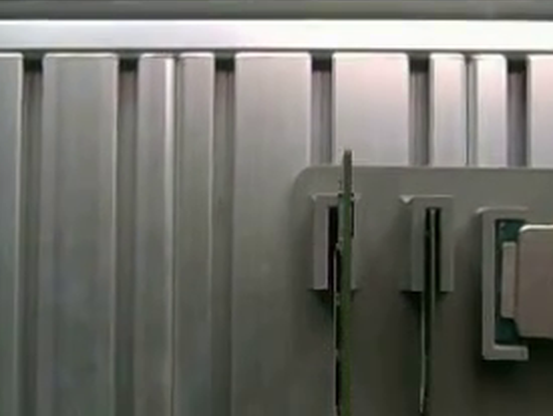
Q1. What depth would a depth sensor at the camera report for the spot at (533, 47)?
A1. Around 32.6 cm

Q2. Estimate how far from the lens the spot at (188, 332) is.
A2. Around 32.0 cm

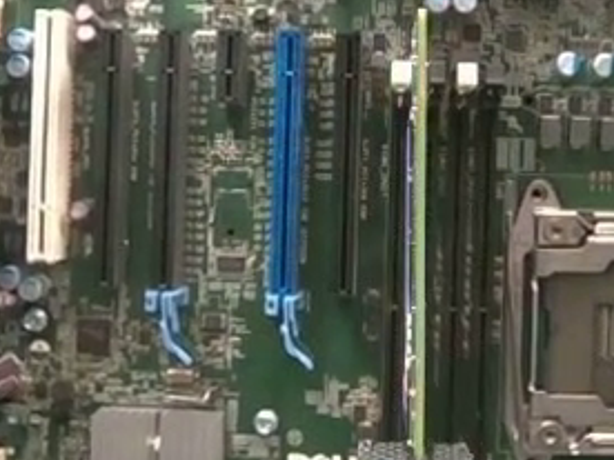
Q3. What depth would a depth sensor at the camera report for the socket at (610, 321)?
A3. Around 29.9 cm

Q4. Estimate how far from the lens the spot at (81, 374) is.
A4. Around 32.0 cm

